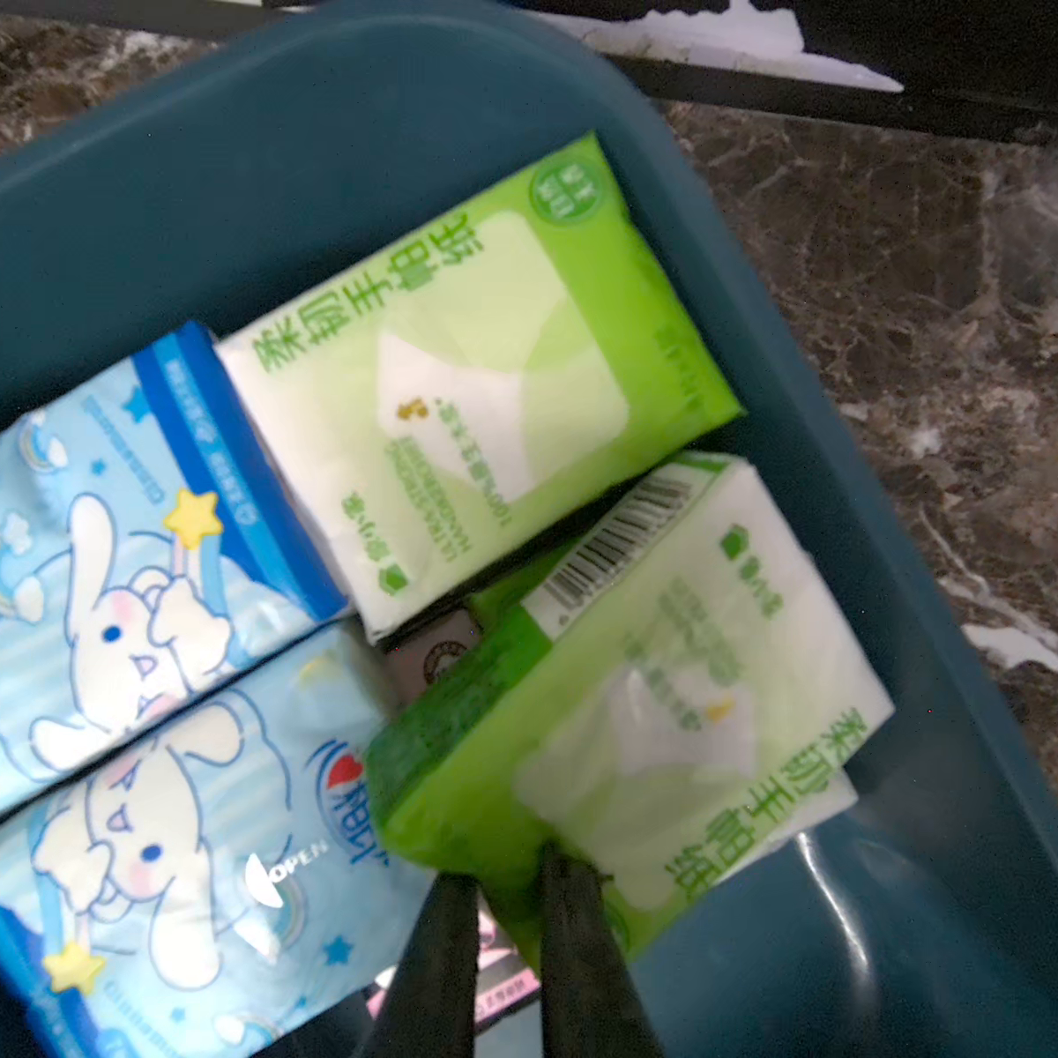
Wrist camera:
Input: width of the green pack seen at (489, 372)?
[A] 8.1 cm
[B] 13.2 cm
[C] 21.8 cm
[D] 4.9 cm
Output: D
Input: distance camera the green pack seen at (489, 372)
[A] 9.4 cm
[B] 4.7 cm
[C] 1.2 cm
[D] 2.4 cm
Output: A
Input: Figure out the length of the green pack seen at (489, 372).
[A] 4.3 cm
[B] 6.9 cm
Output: B
